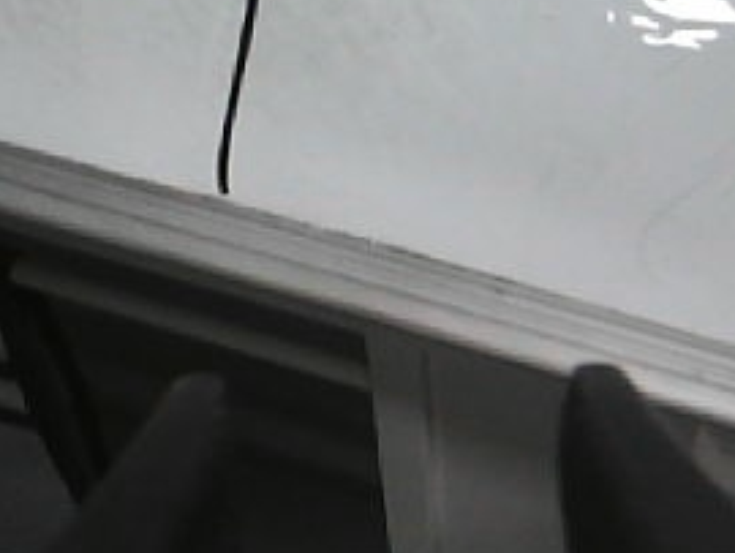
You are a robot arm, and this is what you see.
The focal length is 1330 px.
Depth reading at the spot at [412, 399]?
around 46.8 centimeters
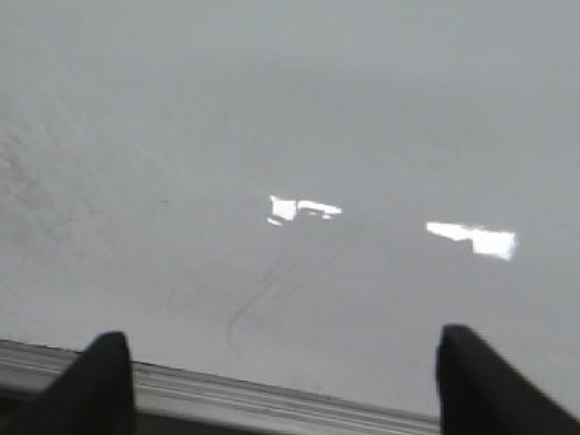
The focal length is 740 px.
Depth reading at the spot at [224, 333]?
around 30.8 centimeters
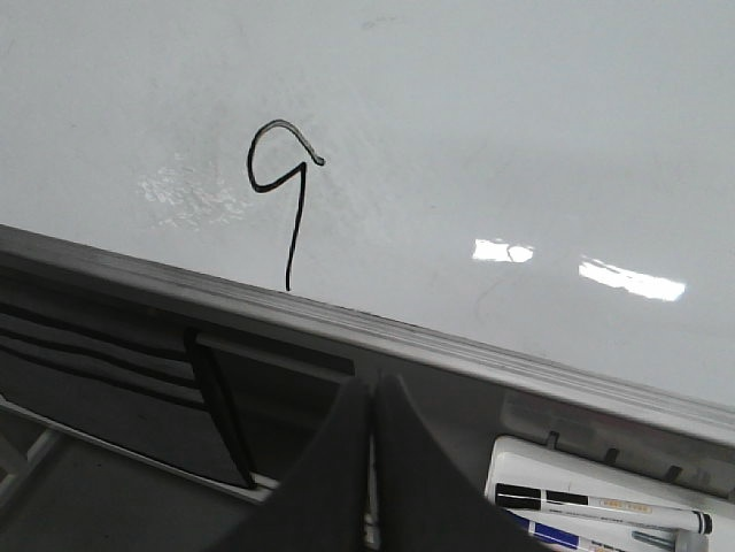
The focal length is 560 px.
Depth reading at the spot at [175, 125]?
around 35.9 centimeters
